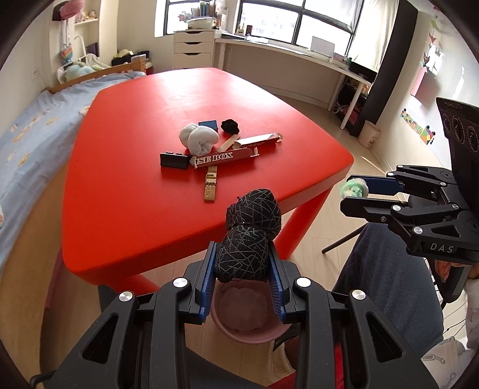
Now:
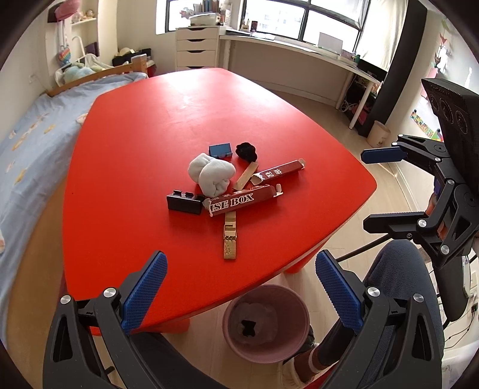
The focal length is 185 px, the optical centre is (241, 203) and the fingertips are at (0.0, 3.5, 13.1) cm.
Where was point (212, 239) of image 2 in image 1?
[196, 186]
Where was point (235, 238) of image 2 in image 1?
[214, 184]
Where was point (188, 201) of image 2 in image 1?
[177, 157]
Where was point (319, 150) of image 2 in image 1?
[298, 130]
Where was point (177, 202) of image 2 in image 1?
[168, 158]
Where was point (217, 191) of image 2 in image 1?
[202, 151]
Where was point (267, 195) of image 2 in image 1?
[245, 155]
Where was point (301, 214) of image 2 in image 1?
[276, 172]
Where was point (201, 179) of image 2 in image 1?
[189, 141]
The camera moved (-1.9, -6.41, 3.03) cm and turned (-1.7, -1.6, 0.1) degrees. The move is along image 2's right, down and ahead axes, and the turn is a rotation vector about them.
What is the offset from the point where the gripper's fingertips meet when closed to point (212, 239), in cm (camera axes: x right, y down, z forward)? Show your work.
Match in image 1: (196, 186)
Lens distortion: small
With the camera's turn undone = (196, 186) rotated by (1.7, 1.6, -0.1) degrees = (201, 181)
Parallax in y = 181 - 239 = -58 px
Pixels from centre = 181 - 203 = -22 px
Depth = (focal length · move down - pixels from centre · move ahead) / parallax = (185 · (-6.41) - (-22) · 3.03) / (-58) = (-1185.85 - (-66.66)) / (-58) = -1119.19 / (-58) = 19.3 cm
Right of the camera ≈ -3.1 cm
Down from the camera ≈ 3.9 cm
From the fingertips = (right, down, depth) - fingertips = (-3.1, 3.9, 19.3) - (0.0, 3.5, 13.1) = (-3.1, 0.4, 6.2) cm
Between the fingers? no
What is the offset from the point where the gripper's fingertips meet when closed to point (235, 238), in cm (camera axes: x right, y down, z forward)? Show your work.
Match in image 1: (214, 184)
Lens distortion: small
With the camera's turn undone = (214, 184) rotated by (1.7, 1.6, -0.1) degrees = (219, 179)
Parallax in y = 179 - 238 = -59 px
Pixels from centre = 179 - 203 = -24 px
Depth = (focal length · move down - pixels from centre · move ahead) / parallax = (185 · (-6.41) - (-24) · 3.03) / (-59) = (-1185.85 - (-72.72)) / (-59) = -1113.13 / (-59) = 18.9 cm
Right of the camera = (x - centre x) · depth / focal length = (235 - 241) · 18.9 / 185 = -0.6 cm
Down from the camera = (y - centre y) · depth / focal length = (238 - 203) · 18.9 / 185 = 3.6 cm
From the fingertips = (right, down, depth) - fingertips = (-0.6, 3.6, 18.9) - (0.0, 3.5, 13.1) = (-0.6, 0.1, 5.8) cm
Between the fingers? no
